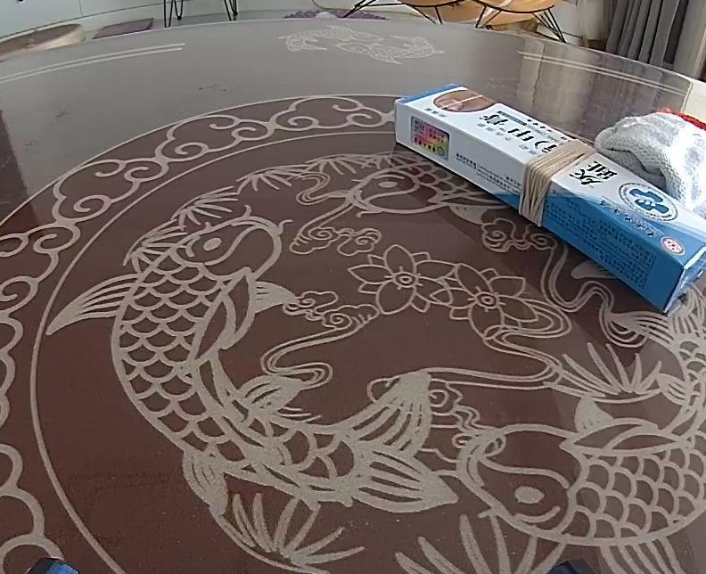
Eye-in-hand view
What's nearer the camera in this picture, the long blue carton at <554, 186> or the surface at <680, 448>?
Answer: The surface at <680, 448>.
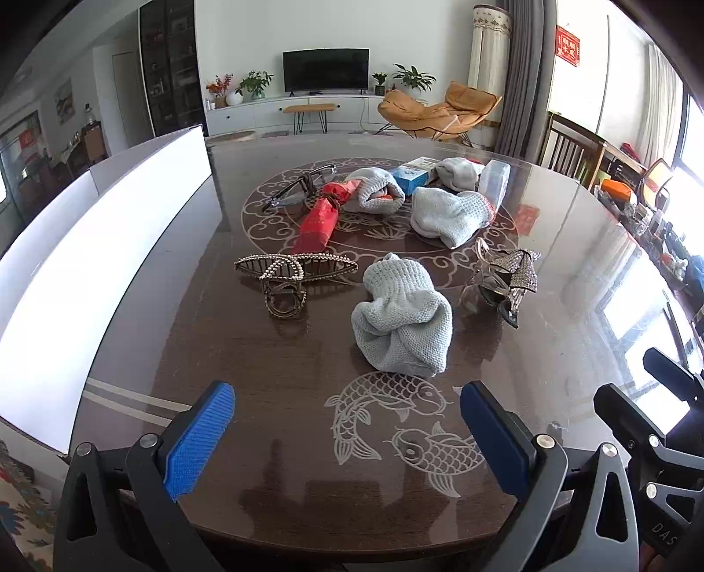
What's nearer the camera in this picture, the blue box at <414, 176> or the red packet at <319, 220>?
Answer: The red packet.
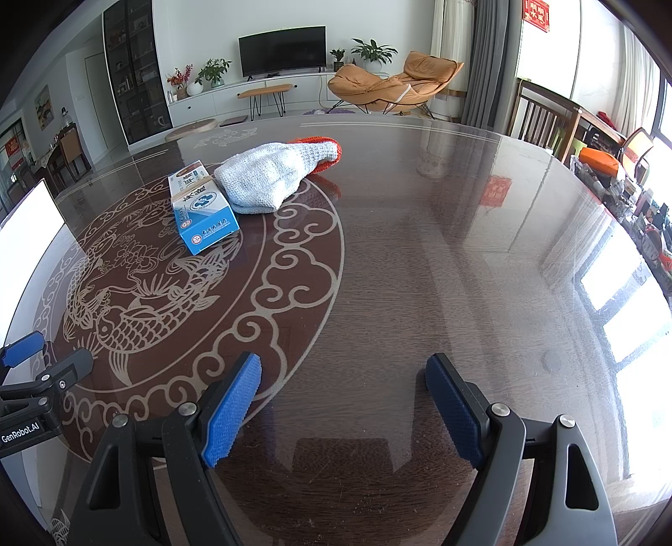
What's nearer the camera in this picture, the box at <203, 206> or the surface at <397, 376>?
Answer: The surface at <397, 376>.
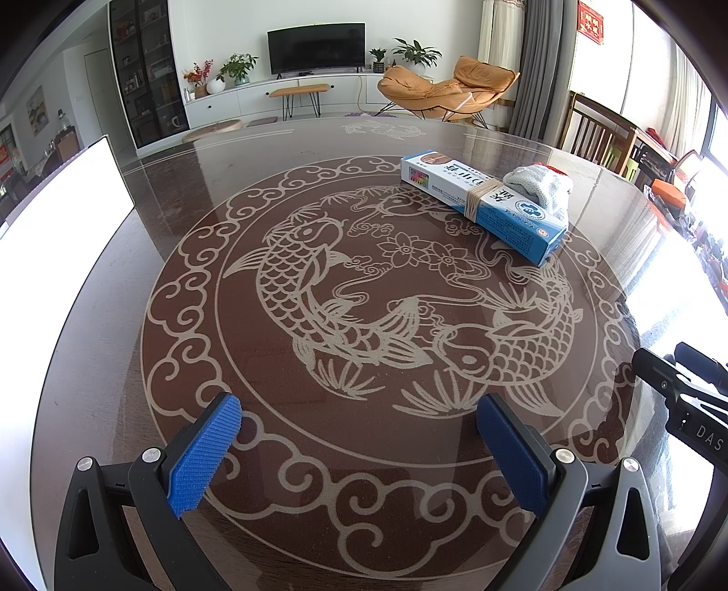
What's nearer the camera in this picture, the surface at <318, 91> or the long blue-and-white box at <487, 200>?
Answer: The long blue-and-white box at <487, 200>.
